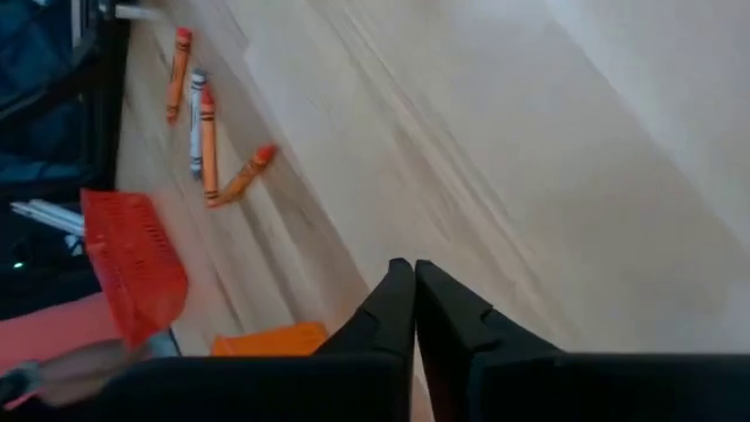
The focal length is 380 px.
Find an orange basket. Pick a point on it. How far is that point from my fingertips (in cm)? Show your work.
Where the fingertips would meet: at (419, 276), depth ≈ 10.9 cm
Orange basket: at (138, 270), depth ≈ 37.1 cm
Ahead = object depth - fingertip depth = 37.1 - 10.9 = 26.2 cm
Right of the fingertips ≈ -25.1 cm
Down from the fingertips ≈ 3.9 cm
Total distance = sqrt(ahead^2 + right^2 + down^2) = sqrt(26.2^2 + (-25.1)^2 + 3.9^2) = 36.5 cm
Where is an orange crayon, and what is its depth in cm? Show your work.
Position in the image: (206, 99)
Opposite edges: (206, 84), (211, 205)
Apparent span = sqrt((211 - 206)^2 + (205 - 84)^2) = 121 px
Physical span ≈ 9.0 cm
Distance from the camera = focal length * physical span / apparent span = 380 * 9.0 / 121 = 28.3 cm
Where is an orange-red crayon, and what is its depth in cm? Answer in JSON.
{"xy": [183, 41], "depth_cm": 26.6}
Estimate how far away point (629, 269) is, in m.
0.106
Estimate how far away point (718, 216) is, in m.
0.090
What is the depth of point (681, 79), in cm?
8.9
